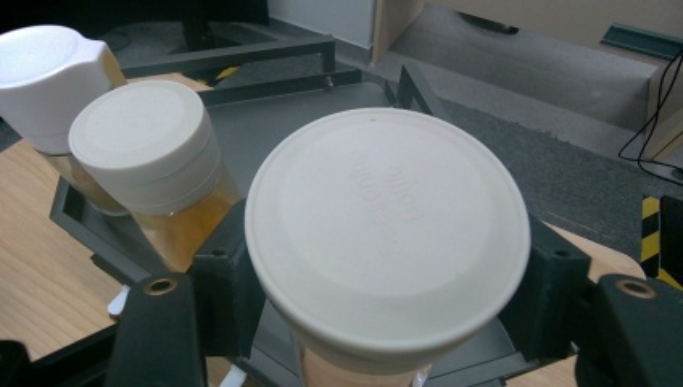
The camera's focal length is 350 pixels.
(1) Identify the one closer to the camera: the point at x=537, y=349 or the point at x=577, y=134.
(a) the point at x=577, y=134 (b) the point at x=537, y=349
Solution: b
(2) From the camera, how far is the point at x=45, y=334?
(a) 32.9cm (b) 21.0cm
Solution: a
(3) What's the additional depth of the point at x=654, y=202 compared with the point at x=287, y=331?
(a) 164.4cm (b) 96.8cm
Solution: b
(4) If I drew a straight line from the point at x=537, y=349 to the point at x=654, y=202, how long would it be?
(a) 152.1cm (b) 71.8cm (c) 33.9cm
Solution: a
